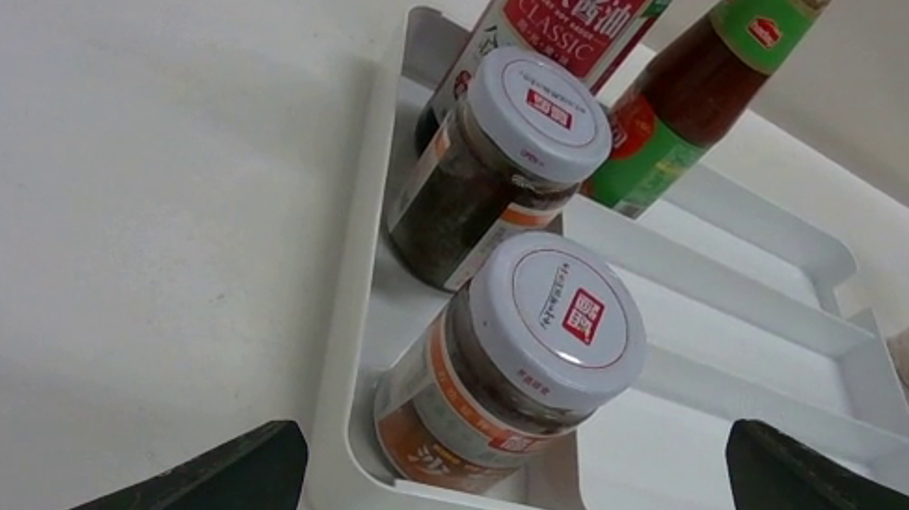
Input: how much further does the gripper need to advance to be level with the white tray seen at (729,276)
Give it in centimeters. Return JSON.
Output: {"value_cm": 23.0}
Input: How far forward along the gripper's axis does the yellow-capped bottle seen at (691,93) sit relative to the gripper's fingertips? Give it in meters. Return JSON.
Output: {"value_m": 0.228}
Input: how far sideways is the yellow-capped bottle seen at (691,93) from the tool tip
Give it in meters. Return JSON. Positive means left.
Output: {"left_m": -0.078}
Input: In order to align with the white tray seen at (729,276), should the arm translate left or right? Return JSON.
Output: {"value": "right"}
